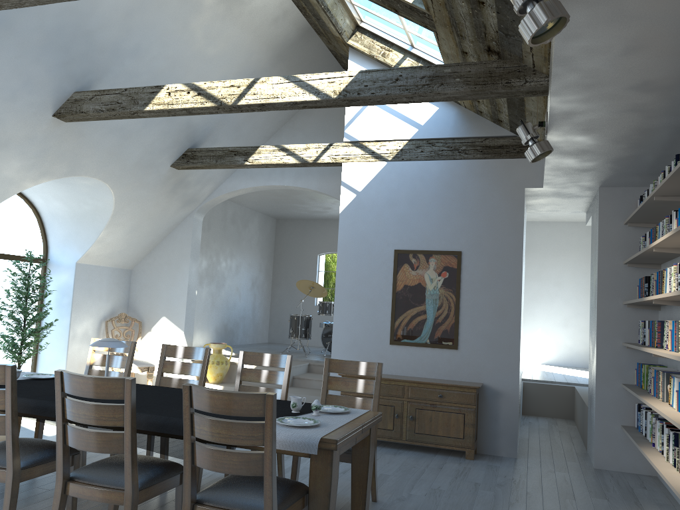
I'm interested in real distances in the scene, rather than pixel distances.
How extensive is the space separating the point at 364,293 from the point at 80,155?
3456 millimetres

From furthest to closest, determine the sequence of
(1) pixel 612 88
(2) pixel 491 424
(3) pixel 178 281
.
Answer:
(3) pixel 178 281, (2) pixel 491 424, (1) pixel 612 88

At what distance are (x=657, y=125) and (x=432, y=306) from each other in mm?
2968

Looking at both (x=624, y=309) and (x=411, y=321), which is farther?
(x=411, y=321)

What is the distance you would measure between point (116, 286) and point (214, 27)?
4.38 metres

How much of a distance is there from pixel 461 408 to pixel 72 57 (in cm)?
494

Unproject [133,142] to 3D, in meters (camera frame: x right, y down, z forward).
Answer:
(-2.38, -1.30, 6.80)

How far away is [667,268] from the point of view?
4.44 metres

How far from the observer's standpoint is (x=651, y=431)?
4.88 metres

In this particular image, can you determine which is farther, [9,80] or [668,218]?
[9,80]

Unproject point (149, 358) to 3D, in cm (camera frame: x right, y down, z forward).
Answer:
(-287, 155, 886)

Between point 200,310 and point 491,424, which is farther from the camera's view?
point 200,310

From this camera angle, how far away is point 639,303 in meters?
5.19

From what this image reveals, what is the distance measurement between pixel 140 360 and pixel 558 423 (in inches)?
232

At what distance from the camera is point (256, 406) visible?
261 cm

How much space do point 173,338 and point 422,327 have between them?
164 inches

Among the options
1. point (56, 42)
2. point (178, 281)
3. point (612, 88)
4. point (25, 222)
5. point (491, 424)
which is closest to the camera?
point (612, 88)

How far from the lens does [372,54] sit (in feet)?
22.2

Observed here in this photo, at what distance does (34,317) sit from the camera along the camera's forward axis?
754 centimetres

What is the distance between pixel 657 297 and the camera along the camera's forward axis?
4188 mm

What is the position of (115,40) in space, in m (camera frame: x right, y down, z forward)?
(-2.10, -2.00, 5.49)

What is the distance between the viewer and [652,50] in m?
2.94

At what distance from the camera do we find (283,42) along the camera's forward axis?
7064mm
